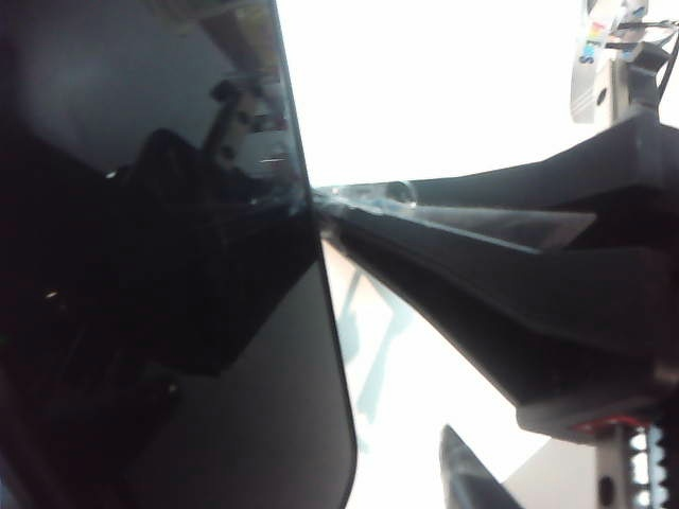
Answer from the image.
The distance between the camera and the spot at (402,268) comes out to 12cm.
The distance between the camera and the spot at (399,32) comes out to 15cm.
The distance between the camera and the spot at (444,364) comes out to 23cm.
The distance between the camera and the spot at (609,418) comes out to 11cm.
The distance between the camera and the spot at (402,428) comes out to 21cm.
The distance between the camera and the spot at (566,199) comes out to 12cm.
